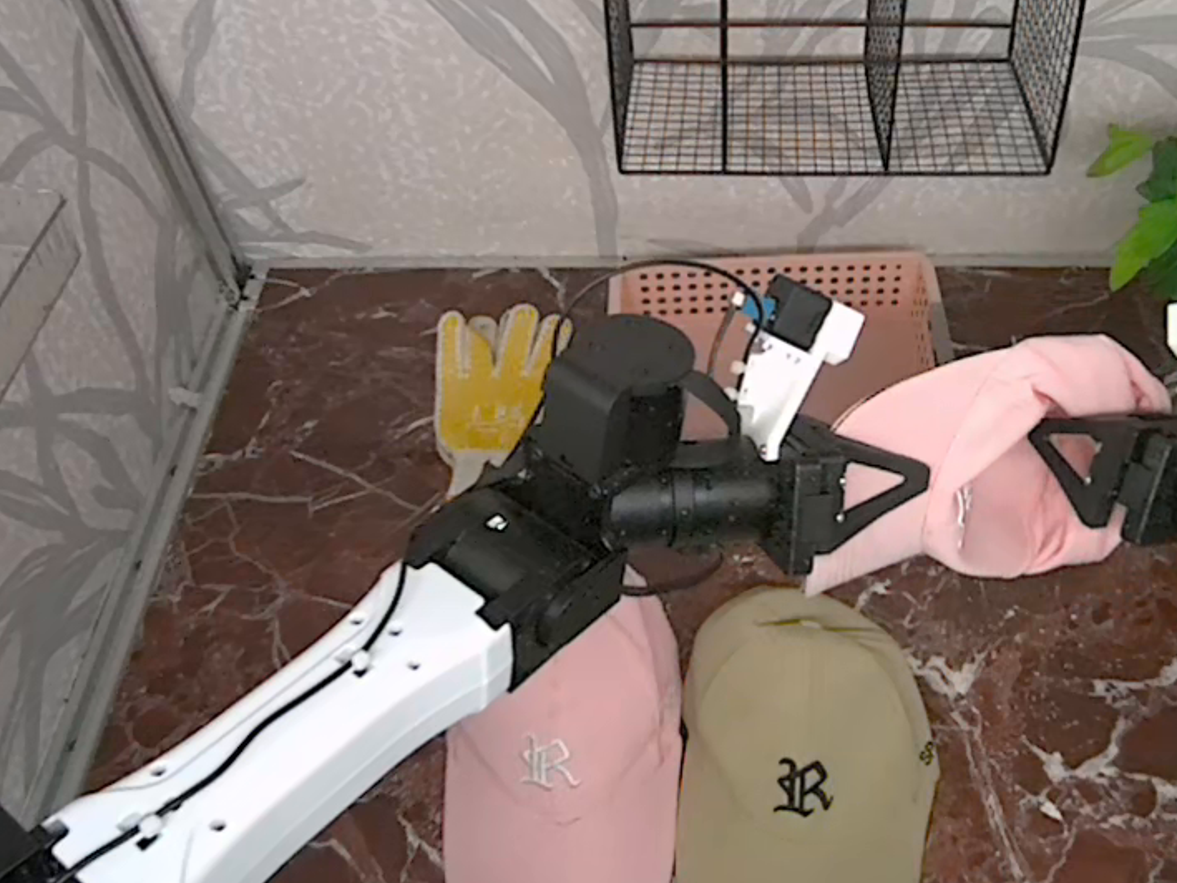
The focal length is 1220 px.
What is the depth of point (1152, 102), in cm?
114.2
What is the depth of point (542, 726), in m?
0.82
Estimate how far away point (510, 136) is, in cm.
115.1
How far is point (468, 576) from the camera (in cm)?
54.5
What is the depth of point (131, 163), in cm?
110.0
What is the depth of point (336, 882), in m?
0.86
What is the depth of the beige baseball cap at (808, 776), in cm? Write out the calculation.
Edges: (678, 776), (938, 776)
Physical size: about 18.7 cm
Apparent size = 938 - 678 = 260 px
Distance = focal length * physical size / apparent size = 1220 * 18.7 / 260 = 87.7 cm
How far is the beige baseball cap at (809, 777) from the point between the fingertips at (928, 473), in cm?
26.8
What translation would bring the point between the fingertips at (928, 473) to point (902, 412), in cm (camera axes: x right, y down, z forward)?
-1.5, -3.5, -0.3
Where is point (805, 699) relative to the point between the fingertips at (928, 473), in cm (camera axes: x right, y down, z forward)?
-6.3, 16.7, 14.7
